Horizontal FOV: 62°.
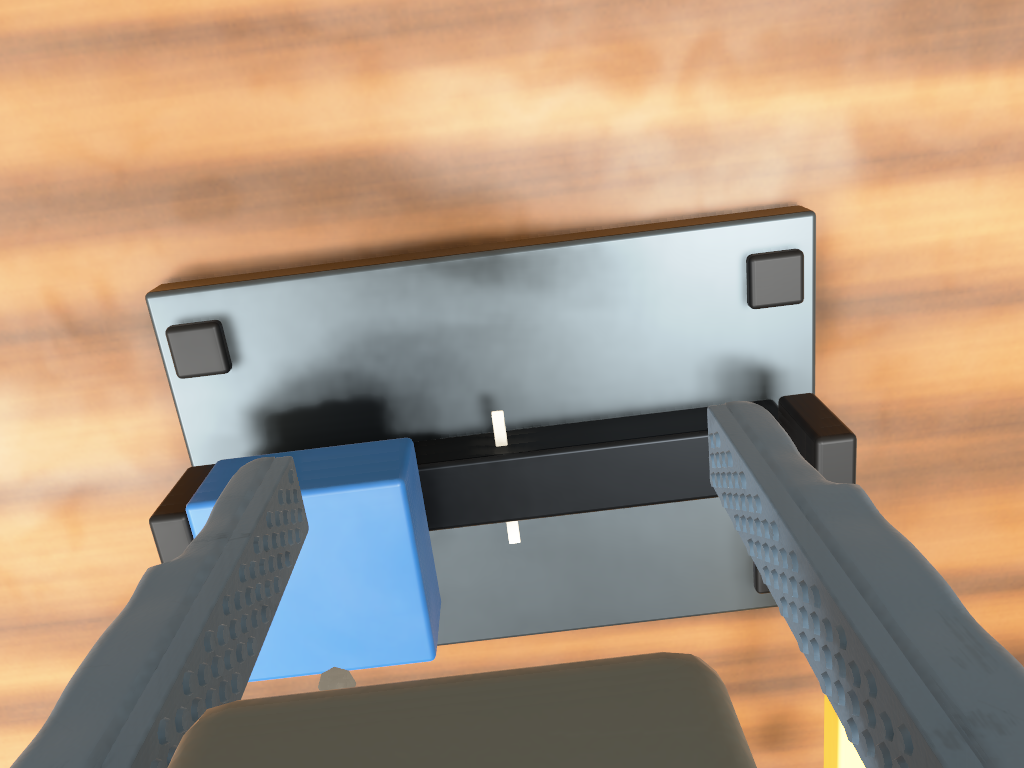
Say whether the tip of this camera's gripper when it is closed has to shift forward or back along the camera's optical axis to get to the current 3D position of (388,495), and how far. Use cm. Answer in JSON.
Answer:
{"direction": "forward", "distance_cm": 5.9}

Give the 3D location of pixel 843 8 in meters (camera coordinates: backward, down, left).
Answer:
(-0.264, -0.117, -0.104)

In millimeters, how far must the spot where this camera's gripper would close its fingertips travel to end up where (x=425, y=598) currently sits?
87

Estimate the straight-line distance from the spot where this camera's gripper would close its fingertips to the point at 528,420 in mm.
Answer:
125

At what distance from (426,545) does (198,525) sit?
65 millimetres

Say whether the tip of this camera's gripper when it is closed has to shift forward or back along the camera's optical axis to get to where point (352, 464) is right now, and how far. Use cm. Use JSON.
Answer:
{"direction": "forward", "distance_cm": 7.0}

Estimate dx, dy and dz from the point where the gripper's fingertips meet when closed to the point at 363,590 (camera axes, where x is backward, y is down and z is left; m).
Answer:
(-0.069, 0.041, 0.040)

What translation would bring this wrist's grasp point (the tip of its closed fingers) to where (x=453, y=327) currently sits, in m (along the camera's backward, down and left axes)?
(-0.113, -0.036, 0.018)

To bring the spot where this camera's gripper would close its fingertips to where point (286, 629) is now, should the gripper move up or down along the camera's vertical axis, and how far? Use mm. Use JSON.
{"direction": "down", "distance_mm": 53}

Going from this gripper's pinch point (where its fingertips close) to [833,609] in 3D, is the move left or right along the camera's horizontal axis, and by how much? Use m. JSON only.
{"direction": "right", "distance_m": 0.041}

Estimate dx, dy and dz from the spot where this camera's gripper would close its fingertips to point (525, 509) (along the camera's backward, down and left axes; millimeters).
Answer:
(-112, 25, -6)

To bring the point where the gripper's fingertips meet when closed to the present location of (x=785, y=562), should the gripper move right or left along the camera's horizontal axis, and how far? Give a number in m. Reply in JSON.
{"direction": "right", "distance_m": 0.041}

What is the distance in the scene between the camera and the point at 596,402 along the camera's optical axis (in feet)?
0.955

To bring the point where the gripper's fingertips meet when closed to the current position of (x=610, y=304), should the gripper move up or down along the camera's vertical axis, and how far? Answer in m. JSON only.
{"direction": "up", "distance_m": 0.043}

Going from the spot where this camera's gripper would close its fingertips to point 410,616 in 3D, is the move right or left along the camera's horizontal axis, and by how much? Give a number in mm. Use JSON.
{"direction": "left", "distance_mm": 27}

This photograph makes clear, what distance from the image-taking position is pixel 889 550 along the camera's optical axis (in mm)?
110

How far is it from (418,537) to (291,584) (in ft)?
0.123

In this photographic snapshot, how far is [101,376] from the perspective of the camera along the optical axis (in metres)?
0.299

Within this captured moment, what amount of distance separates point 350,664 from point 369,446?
0.208 ft

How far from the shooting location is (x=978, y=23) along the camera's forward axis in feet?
0.873
